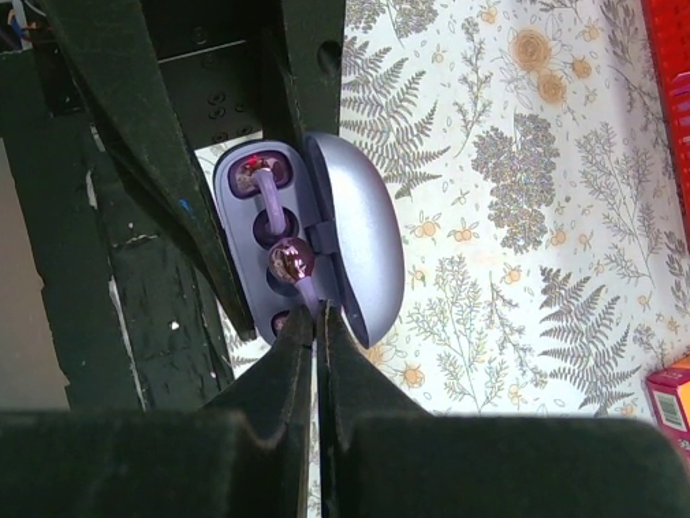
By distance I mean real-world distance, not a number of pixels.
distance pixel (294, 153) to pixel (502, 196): 0.389 meters
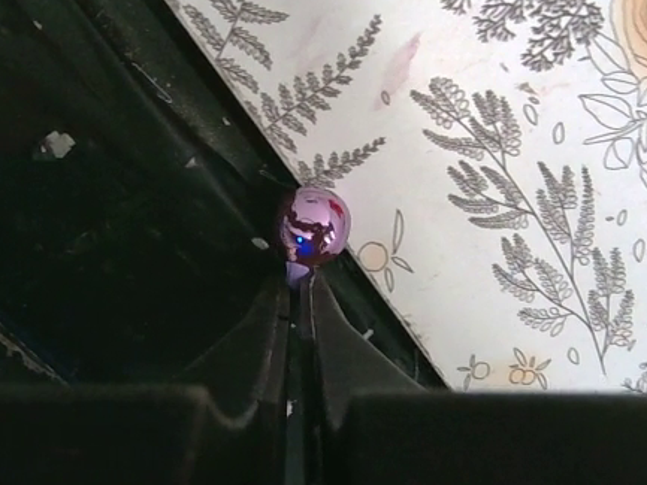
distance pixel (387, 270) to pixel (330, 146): 0.037 meters
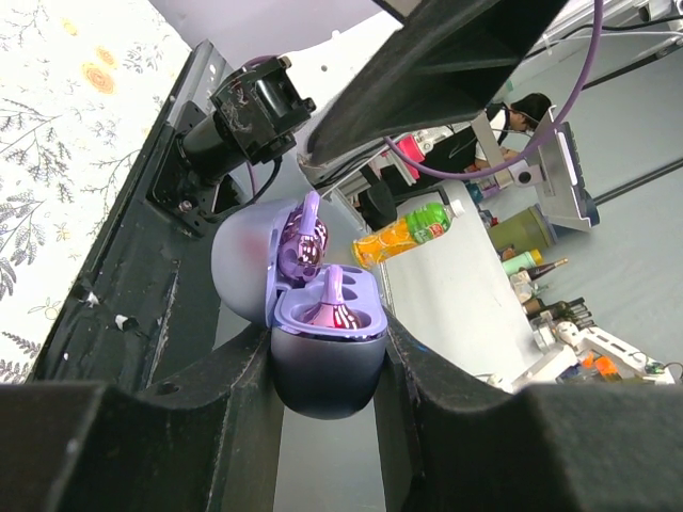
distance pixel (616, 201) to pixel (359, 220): 2.306 meters
